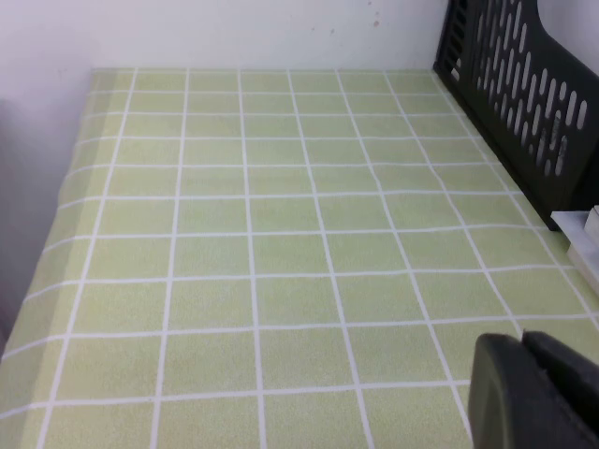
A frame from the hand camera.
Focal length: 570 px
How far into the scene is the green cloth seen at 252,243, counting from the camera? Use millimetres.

388 millimetres

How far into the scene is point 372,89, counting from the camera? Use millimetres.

561 millimetres

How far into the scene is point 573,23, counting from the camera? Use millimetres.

409 millimetres

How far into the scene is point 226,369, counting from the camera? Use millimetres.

307 millimetres

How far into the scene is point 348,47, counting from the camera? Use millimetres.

575 millimetres

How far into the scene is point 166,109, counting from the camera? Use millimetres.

513 millimetres

